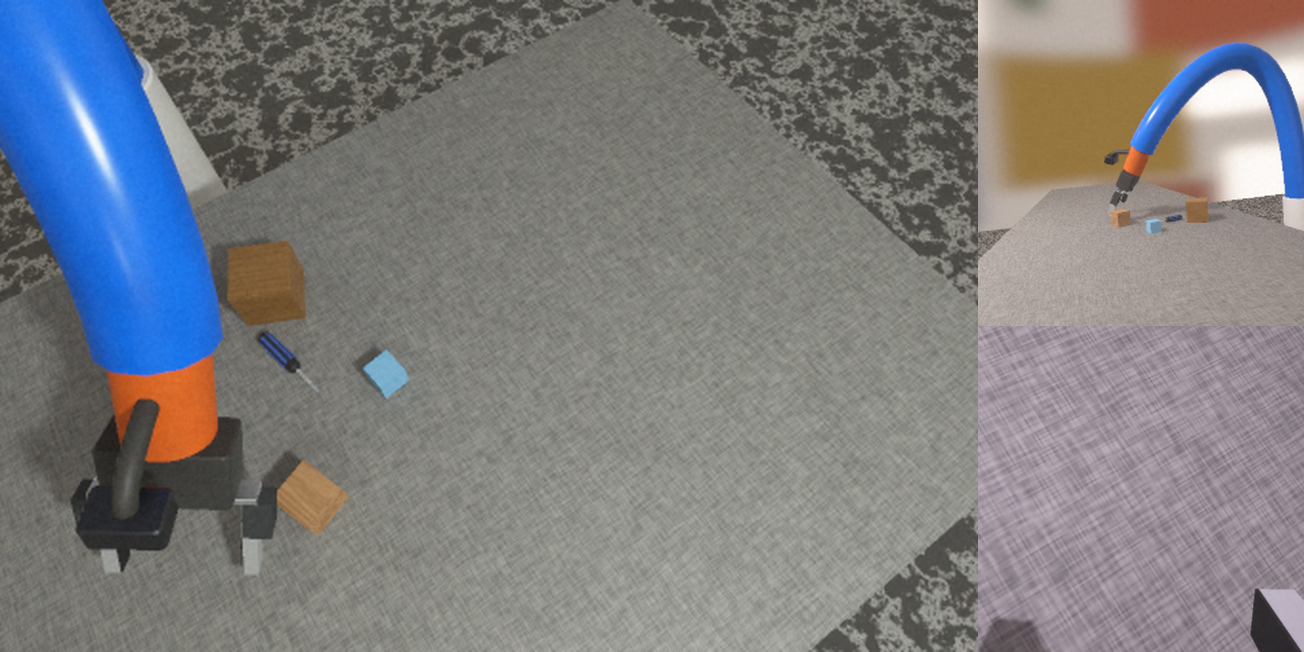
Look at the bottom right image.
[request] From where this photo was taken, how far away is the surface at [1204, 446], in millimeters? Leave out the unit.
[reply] 201
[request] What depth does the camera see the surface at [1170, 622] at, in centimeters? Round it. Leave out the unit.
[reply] 17
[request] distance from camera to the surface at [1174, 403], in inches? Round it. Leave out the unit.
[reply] 8
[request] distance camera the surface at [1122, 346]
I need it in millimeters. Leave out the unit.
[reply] 207
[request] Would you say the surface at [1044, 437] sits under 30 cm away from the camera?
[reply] yes
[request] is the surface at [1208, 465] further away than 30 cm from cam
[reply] no
